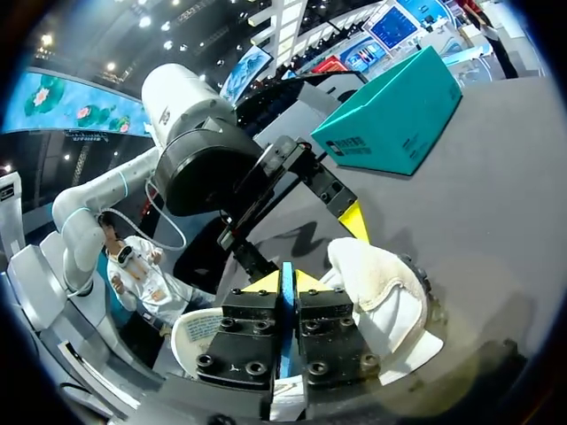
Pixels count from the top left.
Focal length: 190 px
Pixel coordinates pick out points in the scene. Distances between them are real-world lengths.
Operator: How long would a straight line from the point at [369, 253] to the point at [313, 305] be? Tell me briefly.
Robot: Estimated: 0.04 m.
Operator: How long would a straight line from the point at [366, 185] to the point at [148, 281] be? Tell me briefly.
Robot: Estimated: 1.35 m.
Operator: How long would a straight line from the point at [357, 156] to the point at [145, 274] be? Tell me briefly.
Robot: Estimated: 1.37 m.
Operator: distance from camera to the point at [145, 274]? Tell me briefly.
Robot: I'd say 0.94 m.
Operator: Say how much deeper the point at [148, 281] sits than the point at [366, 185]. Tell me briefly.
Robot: Roughly 0.56 m farther from the camera.
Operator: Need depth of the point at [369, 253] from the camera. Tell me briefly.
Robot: The depth is 0.09 m.
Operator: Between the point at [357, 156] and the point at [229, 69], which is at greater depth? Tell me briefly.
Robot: It's the point at [229, 69].
